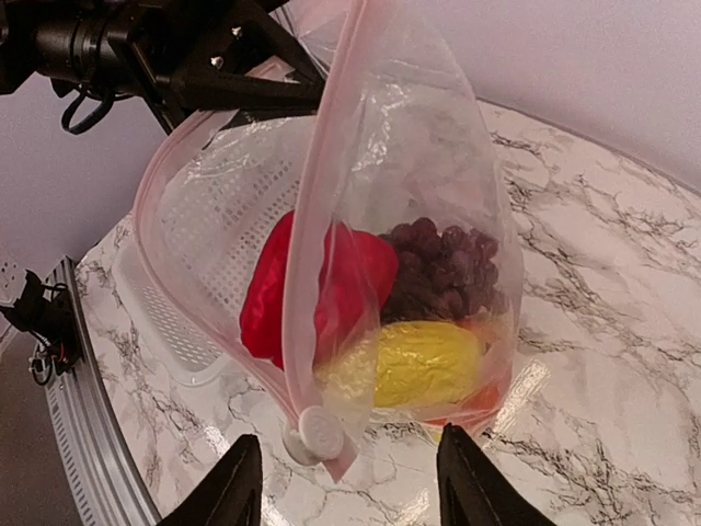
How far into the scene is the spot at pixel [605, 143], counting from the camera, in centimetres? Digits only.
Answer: 42.5
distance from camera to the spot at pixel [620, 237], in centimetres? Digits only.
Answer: 33.7
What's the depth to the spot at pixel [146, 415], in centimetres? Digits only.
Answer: 40.1
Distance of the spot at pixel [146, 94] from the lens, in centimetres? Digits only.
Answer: 16.2
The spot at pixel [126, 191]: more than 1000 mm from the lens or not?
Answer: No
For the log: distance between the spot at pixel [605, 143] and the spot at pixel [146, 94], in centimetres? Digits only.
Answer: 54.5
